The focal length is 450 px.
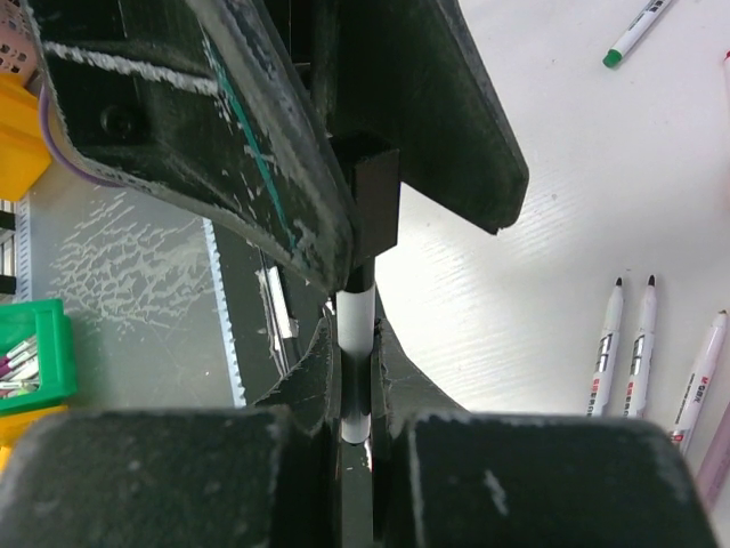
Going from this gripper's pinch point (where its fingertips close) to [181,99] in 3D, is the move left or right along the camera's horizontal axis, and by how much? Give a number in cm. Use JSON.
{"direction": "left", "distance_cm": 3.2}

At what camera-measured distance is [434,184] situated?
9.9 centimetres

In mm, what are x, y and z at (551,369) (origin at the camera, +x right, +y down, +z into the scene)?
(124, 63, 296)

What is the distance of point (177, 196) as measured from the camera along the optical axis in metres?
0.09

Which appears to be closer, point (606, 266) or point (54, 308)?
point (606, 266)

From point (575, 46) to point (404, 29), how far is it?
29.9 centimetres

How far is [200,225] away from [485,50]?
0.33 meters

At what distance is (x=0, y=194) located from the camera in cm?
65.6

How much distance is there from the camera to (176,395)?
1.483 feet

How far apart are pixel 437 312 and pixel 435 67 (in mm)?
264

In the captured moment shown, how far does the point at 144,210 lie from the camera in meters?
0.53

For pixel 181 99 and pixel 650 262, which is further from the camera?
pixel 650 262

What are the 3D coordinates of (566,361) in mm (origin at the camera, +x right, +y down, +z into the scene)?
(133, 57, 292)

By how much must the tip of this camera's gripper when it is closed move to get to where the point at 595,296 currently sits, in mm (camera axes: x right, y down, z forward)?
(154, -3, 141)

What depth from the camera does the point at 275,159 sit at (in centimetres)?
6.6

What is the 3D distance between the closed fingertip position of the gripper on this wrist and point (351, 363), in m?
0.04

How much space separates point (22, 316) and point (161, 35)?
0.58 meters

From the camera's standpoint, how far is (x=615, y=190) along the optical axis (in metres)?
0.30

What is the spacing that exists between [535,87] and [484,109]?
0.29 m

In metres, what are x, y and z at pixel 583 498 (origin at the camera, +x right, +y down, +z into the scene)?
(0.015, 0.016, 0.031)

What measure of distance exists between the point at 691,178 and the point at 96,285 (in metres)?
0.61

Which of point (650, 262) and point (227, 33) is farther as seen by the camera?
point (650, 262)

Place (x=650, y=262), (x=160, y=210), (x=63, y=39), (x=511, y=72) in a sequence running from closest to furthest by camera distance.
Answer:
(x=63, y=39) < (x=650, y=262) < (x=511, y=72) < (x=160, y=210)

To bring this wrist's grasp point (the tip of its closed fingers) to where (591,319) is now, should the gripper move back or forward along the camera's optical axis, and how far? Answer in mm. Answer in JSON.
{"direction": "forward", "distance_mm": 140}

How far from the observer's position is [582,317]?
0.958ft

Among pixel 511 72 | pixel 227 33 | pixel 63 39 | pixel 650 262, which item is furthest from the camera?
pixel 511 72

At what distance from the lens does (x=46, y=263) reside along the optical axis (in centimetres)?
61.4
